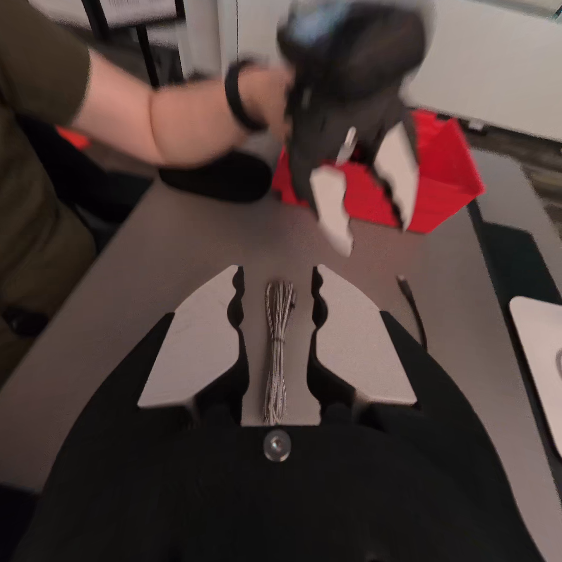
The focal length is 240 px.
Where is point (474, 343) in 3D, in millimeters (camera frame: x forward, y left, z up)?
(322, -264, -85)

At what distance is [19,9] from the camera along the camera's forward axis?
23.4 cm

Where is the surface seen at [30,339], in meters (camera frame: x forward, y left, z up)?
(0.319, 0.339, -0.079)

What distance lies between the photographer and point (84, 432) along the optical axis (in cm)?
5.6

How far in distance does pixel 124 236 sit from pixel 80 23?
331.5 cm

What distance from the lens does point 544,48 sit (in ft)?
6.158

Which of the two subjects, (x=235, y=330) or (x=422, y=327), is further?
(x=422, y=327)

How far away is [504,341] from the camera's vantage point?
330 mm

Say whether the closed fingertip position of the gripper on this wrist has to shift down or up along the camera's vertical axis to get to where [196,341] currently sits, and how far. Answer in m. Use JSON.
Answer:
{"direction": "down", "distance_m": 0.028}

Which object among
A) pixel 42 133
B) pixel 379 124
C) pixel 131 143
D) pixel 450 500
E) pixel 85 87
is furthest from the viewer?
pixel 42 133

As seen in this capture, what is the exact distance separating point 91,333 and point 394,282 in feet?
1.309

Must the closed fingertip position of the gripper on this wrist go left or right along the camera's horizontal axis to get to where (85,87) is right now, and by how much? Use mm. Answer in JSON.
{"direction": "left", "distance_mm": 234}

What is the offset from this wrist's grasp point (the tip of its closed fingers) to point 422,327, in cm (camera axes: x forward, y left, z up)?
(17.4, -19.3, -7.0)

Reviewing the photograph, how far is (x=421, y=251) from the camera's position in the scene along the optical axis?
1.297 ft

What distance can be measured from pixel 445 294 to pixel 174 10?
94.9 centimetres

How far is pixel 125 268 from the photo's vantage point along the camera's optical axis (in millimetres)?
310

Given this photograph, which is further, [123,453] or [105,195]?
[105,195]

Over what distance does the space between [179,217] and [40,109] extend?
7.31 inches

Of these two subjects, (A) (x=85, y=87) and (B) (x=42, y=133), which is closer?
(A) (x=85, y=87)

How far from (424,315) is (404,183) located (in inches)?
8.28

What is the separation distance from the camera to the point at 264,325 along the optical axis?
0.296m

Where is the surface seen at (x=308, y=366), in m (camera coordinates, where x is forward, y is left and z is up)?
(0.076, -0.009, -0.028)

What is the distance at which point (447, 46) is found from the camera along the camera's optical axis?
1956mm

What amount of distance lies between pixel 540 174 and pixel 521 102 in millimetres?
708

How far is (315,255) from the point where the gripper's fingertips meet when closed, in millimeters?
226

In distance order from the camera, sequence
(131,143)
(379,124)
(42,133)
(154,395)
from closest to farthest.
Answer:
1. (154,395)
2. (379,124)
3. (131,143)
4. (42,133)

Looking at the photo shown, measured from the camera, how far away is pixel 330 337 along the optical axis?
8.1cm
